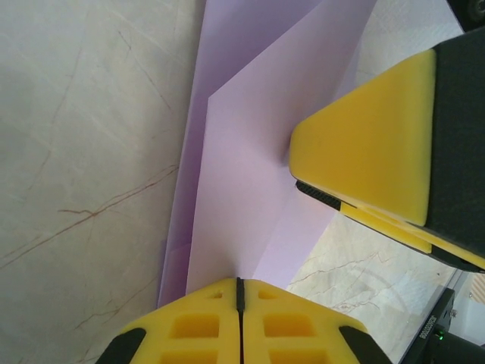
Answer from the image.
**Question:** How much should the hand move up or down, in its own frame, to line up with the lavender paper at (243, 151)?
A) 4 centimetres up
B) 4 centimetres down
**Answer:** A

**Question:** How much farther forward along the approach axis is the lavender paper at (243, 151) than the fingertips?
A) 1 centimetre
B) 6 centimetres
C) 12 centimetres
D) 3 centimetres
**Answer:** D

